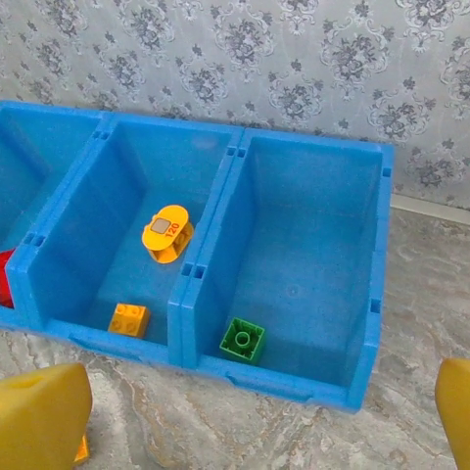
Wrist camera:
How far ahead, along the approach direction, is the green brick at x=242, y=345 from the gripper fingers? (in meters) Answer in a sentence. Counting only the direction the gripper points, the green brick at x=242, y=345 is ahead of the jaw tips by 0.205m.
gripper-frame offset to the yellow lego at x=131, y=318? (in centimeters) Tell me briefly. You'd move 13.1cm left, 17.2cm down and 24.8cm forward.
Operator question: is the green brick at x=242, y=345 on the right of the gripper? no
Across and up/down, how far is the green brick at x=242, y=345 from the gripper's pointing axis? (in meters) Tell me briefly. It's 0.016m left and 0.168m down.
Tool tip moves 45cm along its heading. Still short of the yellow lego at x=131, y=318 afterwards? no
